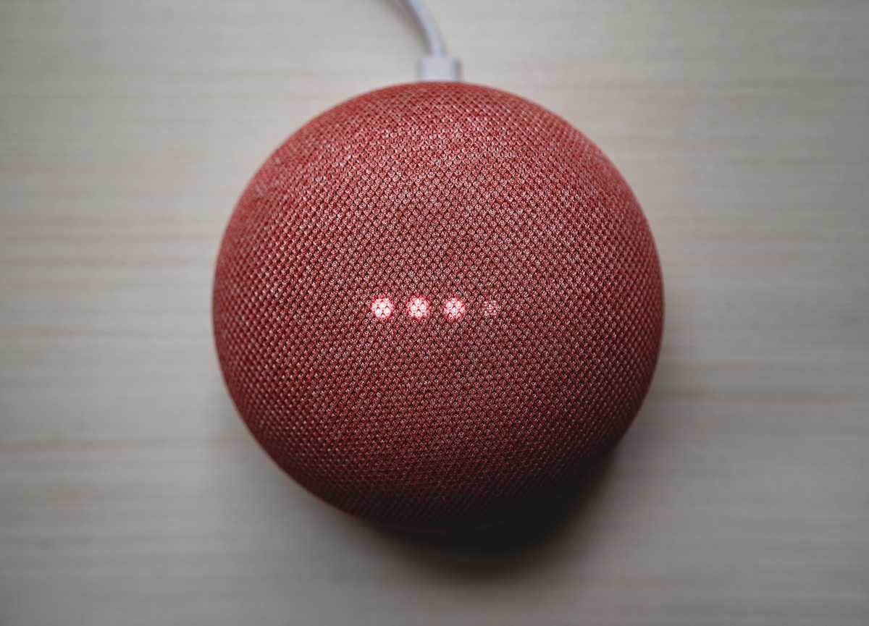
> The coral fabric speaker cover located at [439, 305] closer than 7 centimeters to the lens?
No.
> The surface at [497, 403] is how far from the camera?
Roughly 15.4 centimeters.
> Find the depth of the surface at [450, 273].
Roughly 15.2 centimeters.
